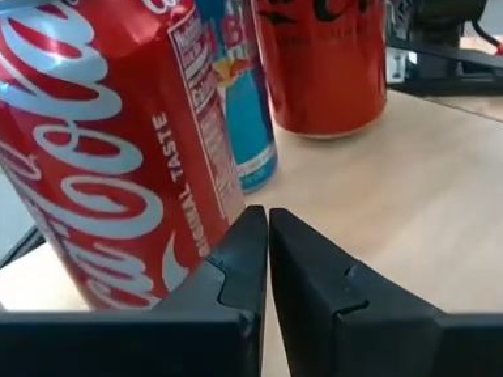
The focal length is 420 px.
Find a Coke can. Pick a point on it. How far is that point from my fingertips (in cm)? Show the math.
Where the fingertips would meet: pixel (267, 224), depth ≈ 11.0 cm
Coke can: pixel (101, 126), depth ≈ 10.6 cm
Ahead = object depth - fingertip depth = 10.6 - 11.0 = -0.4 cm
Right of the fingertips ≈ -4.2 cm
Down from the fingertips ≈ -2.5 cm
Distance = √(ahead² + right² + down²) = √((-0.4)² + (-4.2)² + (-2.5)²) = 4.9 cm
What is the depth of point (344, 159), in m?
0.217
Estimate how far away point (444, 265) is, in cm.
15.5
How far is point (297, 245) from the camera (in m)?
0.081
